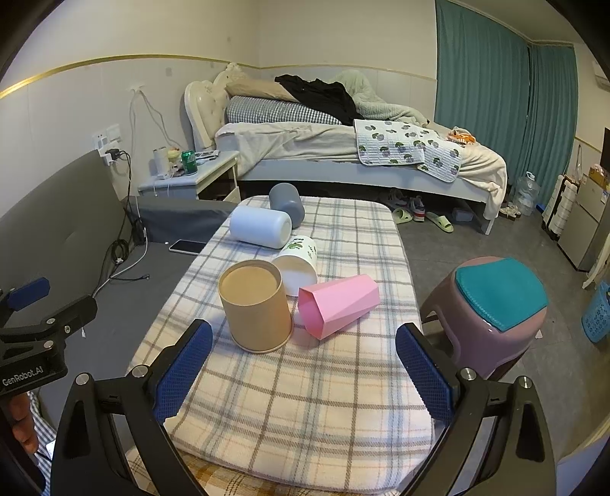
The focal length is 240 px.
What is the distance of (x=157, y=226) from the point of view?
78.0 centimetres

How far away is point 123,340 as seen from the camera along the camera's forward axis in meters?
0.465

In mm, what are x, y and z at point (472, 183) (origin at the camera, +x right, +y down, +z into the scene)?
(1063, -466, 1162)

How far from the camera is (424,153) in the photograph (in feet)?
3.751

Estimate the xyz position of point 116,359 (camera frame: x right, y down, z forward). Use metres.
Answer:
(-0.487, 0.267, 0.416)

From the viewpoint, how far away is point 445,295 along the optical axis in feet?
1.461

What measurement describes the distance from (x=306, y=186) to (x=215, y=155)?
75.8 cm

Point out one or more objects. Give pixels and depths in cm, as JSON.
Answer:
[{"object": "tan paper cup", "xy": [255, 305], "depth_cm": 22.8}, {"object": "pink faceted cup", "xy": [336, 305], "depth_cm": 26.4}, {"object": "white cylindrical cup", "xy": [260, 227], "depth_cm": 40.9}, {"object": "plaid blanket", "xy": [305, 401], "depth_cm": 22.3}, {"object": "grey cup", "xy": [287, 204], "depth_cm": 46.0}]

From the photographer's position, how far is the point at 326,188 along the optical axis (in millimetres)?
1684

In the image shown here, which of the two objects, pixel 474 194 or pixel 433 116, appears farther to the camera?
pixel 433 116

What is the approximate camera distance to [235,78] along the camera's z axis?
58.63 inches

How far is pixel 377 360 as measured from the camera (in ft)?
0.854

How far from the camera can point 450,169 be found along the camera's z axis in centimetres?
115.1

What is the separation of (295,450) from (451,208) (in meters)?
1.898

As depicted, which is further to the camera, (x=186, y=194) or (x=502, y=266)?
(x=186, y=194)

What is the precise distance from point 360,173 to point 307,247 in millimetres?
1104

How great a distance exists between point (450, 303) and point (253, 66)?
2.813 meters

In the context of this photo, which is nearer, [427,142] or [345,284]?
[345,284]
